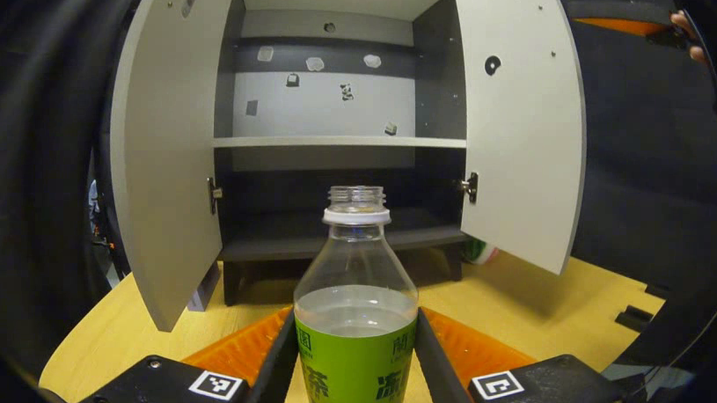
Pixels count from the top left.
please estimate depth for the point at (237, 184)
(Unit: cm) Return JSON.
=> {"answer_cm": 60.3}
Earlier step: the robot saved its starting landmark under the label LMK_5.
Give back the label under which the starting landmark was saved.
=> LMK_5
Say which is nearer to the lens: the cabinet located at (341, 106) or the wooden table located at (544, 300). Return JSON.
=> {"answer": "wooden table"}
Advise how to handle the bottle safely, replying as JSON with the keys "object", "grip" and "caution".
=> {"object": "bottle", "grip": "hold it upright around the labelled body with gentle, even pressure", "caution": "it has no cap and holds liquid, so avoid tilting or squeezing it"}
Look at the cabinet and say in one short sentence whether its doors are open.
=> Yes, both of the cabinet's doors are open.
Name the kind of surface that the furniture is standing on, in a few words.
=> A yellowish wooden tabletop
